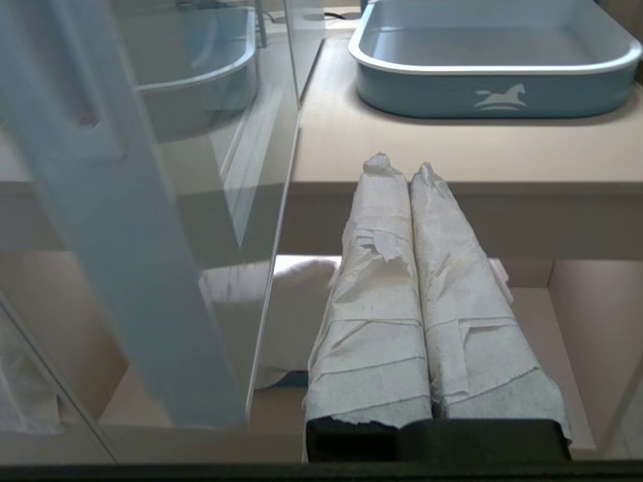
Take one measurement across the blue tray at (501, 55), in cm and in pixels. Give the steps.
Actual size ≈ 32.7 cm
Edges: (353, 55), (641, 55)
Size in the image = 641 - 353 = 288 px
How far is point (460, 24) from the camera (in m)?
0.809
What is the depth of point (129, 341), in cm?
20.2
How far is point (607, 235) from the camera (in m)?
0.492
